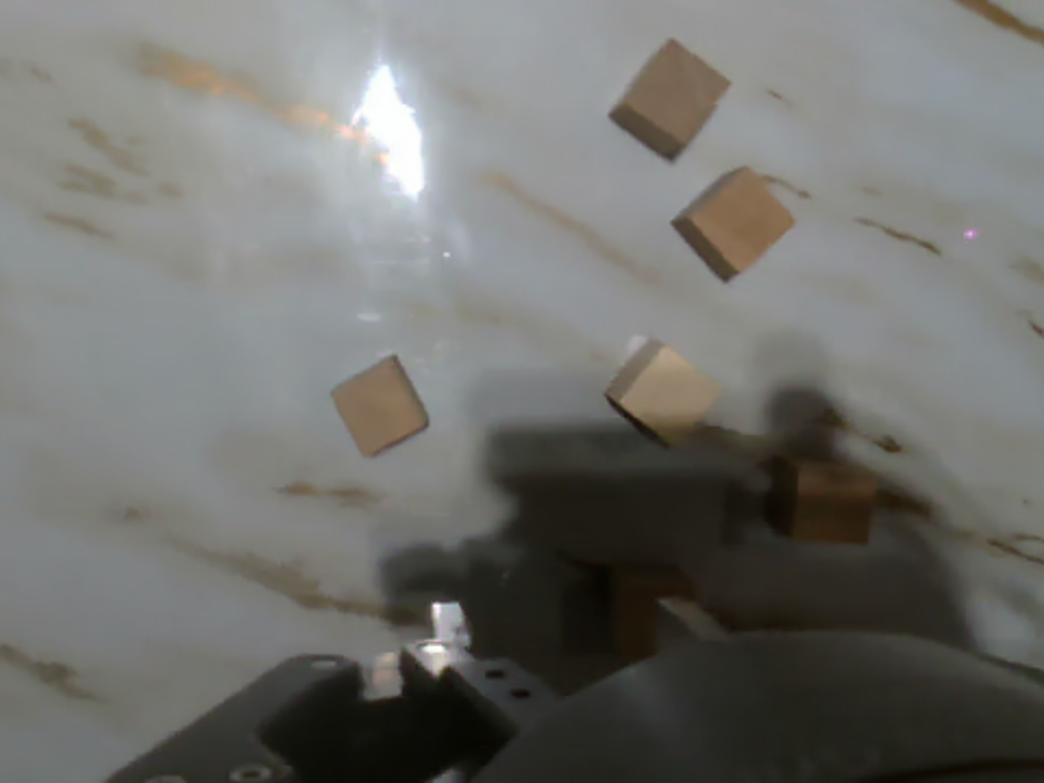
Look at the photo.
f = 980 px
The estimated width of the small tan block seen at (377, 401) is 3.1 centimeters.
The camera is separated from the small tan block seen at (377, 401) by 39.6 centimeters.
